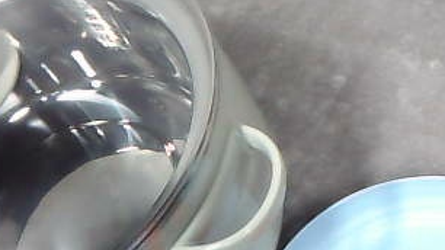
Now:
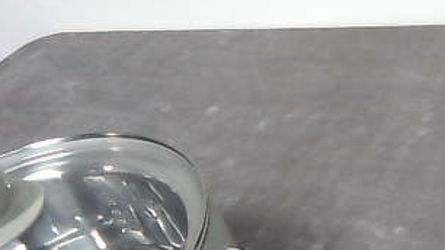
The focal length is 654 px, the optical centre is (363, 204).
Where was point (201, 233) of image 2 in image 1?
[211, 110]
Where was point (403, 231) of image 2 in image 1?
[440, 66]
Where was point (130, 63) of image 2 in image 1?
out of view
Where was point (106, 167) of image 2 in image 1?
out of view
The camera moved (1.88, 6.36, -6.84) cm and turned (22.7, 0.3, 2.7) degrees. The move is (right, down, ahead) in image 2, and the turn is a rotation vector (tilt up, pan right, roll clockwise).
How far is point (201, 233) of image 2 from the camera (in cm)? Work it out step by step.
Match in image 1: (211, 110)
Lens distortion: small
Corrected for the turn = (211, 110) rotated by (-22.7, -0.3, -2.7) degrees = (205, 381)
Disparity in y = 381 - 233 = 148 px
Pixels from centre = 381 - 204 = 177 px
Depth = (focal length · move down - pixels from centre · move ahead) / disparity = (654 · 6.36 - 177 · (-6.84)) / 148 = (4159.44 - (-1210.68)) / 148 = 5370.12 / 148 = 36.3 cm
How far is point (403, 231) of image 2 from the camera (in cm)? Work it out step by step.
Match in image 1: (440, 66)
Lens distortion: small
Corrected for the turn = (440, 66) rotated by (-22.7, -0.3, -2.7) degrees = (436, 325)
Disparity in y = 325 - 231 = 94 px
Pixels from centre = 325 - 204 = 121 px
Depth = (focal length · move down - pixels from centre · move ahead) / disparity = (654 · 6.36 - 121 · (-6.84)) / 94 = (4159.44 - (-827.64)) / 94 = 4987.08 / 94 = 53.1 cm
